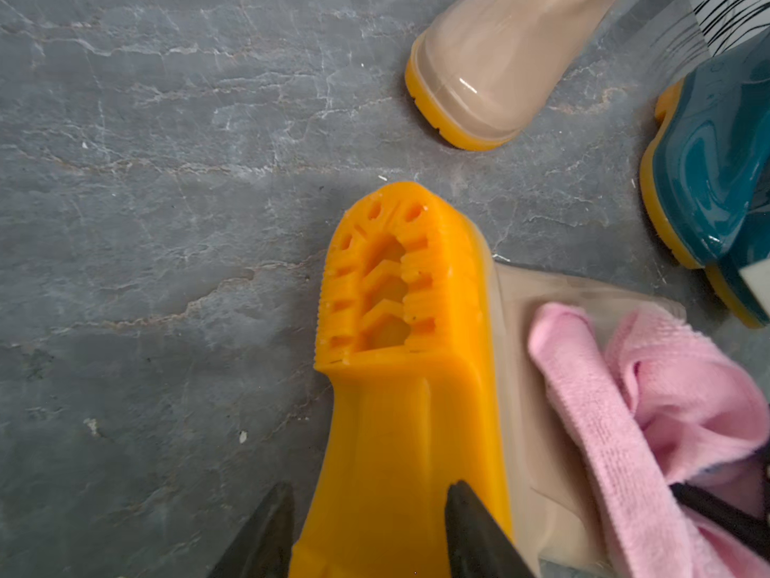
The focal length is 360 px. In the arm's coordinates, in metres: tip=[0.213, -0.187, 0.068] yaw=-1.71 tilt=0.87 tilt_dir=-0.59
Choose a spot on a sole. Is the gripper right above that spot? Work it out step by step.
Sole: pixel (409, 405)
Where the gripper would land: (303, 461)
Error right in the picture: about 0.015 m
Error up in the picture: about 0.021 m
Picture right, in the arm's axes = (cos(yaw), sin(yaw)) = (cos(-1.71), sin(-1.71)) = (-0.139, -0.990)
Picture up, in the arm's axes = (-sin(yaw), cos(yaw)) = (0.990, -0.139)
Move = error right * picture right + error up * picture up = 0.015 * (-0.139, -0.990) + 0.021 * (0.990, -0.139) = (0.019, -0.018) m
Goal = tip + move = (0.213, -0.187) + (0.019, -0.018) = (0.232, -0.205) m
Distance to move = sqrt(0.019^2 + (-0.018)^2) = 0.026 m
Lined up (within 0.02 m)? 0.026 >= 0.02, so no
